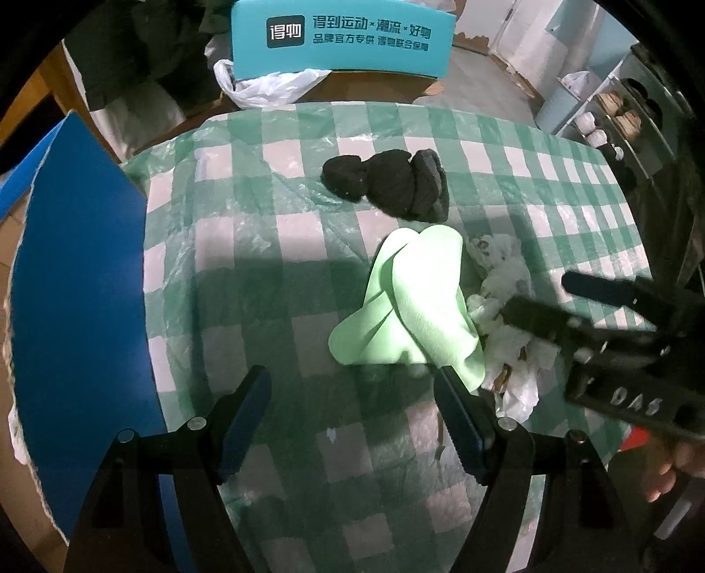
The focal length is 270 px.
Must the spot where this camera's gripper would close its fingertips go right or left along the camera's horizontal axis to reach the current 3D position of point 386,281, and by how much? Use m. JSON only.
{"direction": "right", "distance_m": 0.023}

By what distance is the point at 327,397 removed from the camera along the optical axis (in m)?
0.15

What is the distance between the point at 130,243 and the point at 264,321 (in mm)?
114

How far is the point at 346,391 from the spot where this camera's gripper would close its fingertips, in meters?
0.03

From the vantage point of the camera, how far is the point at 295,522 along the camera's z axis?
12.0 centimetres

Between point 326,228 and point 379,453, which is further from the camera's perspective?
point 326,228

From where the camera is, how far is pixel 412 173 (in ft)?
0.51

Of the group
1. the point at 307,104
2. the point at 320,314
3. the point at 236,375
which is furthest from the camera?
the point at 307,104

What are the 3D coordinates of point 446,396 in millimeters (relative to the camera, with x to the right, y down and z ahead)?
(37, 39, 96)

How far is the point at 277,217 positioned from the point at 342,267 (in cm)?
5.5

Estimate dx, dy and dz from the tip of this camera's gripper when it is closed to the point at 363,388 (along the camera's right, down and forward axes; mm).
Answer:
(8, 20, 28)

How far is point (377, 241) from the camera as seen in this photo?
0.606 ft

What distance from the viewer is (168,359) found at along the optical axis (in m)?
0.14

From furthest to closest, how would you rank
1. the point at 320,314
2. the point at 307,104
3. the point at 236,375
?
the point at 307,104, the point at 320,314, the point at 236,375

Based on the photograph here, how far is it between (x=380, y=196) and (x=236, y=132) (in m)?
0.13

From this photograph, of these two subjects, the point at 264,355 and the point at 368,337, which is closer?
the point at 264,355

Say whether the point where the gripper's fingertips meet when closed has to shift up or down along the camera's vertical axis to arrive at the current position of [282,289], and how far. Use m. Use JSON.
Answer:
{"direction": "up", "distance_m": 0.040}

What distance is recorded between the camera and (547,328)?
0.331 feet

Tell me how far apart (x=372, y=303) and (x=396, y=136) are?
147 mm

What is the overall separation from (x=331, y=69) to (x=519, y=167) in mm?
296

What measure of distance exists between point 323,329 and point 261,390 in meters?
0.07

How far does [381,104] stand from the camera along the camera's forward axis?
0.20 m

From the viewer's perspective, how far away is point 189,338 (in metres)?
0.14

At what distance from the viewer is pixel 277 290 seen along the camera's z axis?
159mm

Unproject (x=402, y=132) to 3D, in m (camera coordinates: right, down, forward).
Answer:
(0.044, -0.143, 0.201)

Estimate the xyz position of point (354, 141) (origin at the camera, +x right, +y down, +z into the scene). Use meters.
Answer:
(0.003, -0.127, 0.193)
